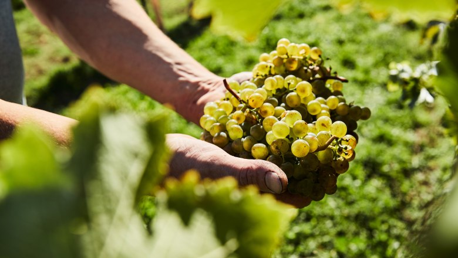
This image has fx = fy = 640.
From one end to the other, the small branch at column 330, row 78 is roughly 1.6 inches.
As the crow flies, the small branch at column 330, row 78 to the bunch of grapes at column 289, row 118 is 4.2 inches.
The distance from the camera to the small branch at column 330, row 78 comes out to 27.9 inches.
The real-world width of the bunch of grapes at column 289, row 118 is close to 5.0 inches.
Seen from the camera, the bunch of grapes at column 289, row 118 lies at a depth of 24.8 inches.
